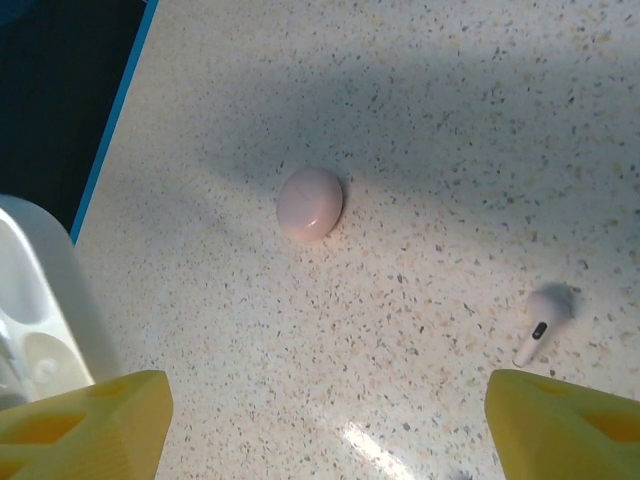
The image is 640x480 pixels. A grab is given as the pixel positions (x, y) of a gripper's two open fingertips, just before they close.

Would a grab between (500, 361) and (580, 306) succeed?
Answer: No

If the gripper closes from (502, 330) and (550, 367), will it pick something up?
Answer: Yes

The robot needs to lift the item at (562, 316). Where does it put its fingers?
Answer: [[495, 317], [592, 345]]

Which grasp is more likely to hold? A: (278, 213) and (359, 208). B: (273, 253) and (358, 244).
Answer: A

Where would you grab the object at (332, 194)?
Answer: [[296, 256], [336, 156]]

